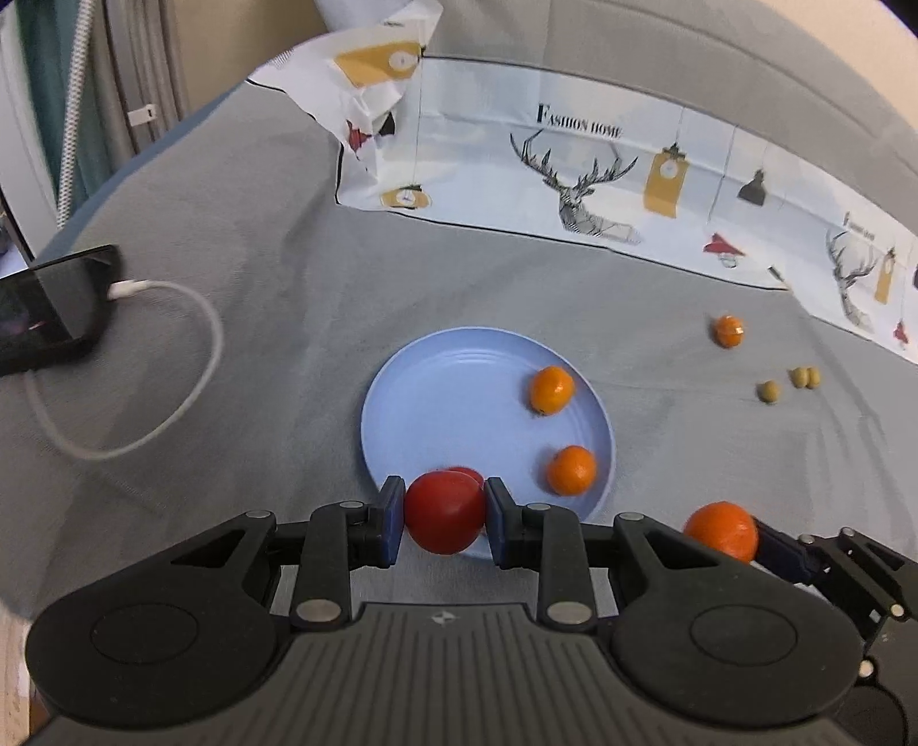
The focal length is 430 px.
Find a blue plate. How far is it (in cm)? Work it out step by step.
Location: (447, 400)
Opposite edges: (366, 395), (613, 436)
Apparent size = √((613 - 366)² + (436 - 395)²) = 250 px
True size ≈ 19.8 cm
Depth = focal length · true size / apparent size = 430 · 19.8 / 250 = 34.1 cm
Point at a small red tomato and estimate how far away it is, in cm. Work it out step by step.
Location: (444, 503)
Opposite edges: (444, 470), (444, 554)
Apparent size = 554 - 470 = 84 px
True size ≈ 2.7 cm
Depth = focal length · true size / apparent size = 430 · 2.7 / 84 = 13.8 cm
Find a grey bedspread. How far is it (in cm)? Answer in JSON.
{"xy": [316, 288], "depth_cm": 38.5}
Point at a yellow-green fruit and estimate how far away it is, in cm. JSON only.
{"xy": [769, 392], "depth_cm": 38.8}
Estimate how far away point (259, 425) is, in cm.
29.4
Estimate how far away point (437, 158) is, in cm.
55.7
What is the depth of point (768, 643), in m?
0.042
